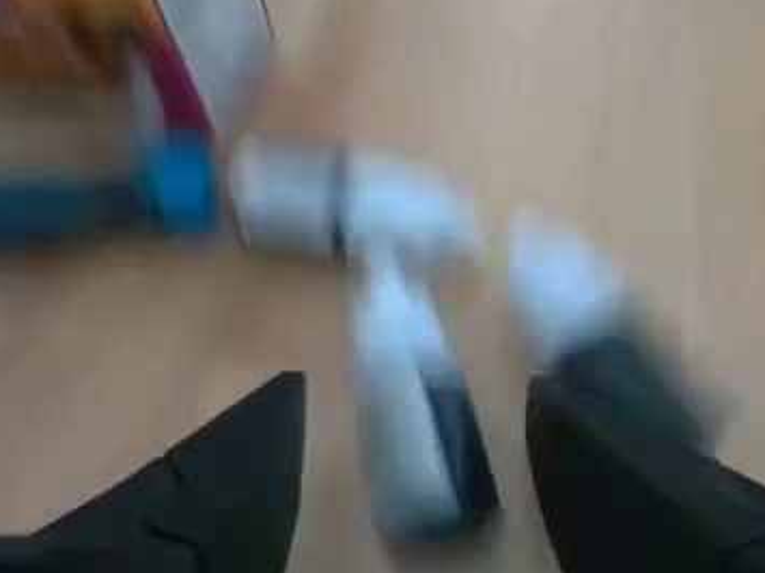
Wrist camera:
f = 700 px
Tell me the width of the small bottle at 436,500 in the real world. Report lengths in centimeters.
~1.8 centimeters
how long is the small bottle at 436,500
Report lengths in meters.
~0.051 meters
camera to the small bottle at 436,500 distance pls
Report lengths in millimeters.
~100 millimeters
